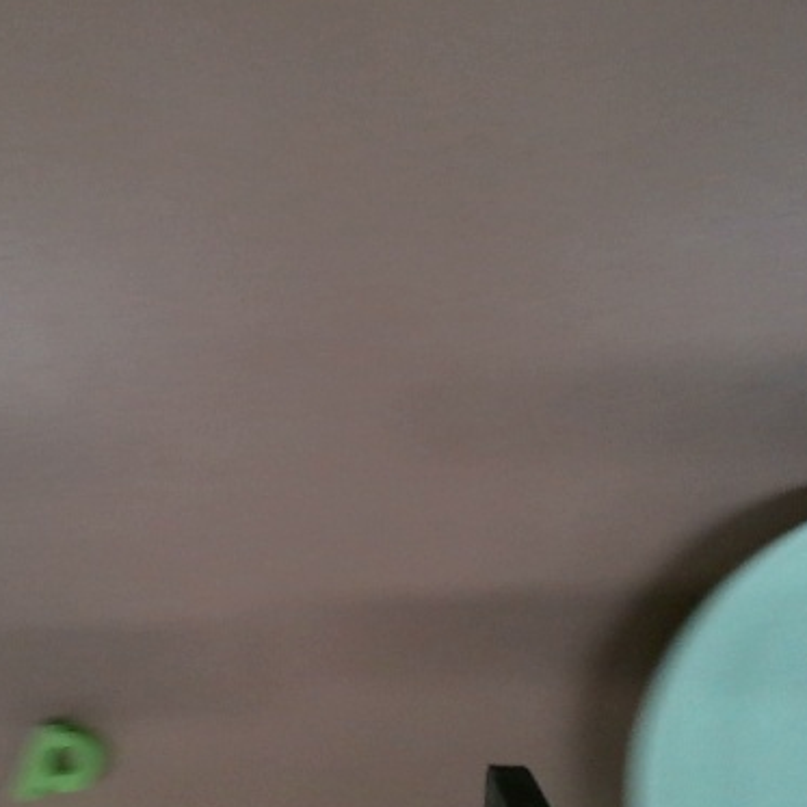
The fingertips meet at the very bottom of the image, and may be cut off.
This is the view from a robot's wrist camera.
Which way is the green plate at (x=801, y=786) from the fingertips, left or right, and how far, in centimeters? 18 to the right
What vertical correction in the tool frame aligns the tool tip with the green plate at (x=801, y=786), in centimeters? 5 down
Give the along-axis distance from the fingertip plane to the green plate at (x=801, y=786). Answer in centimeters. 12
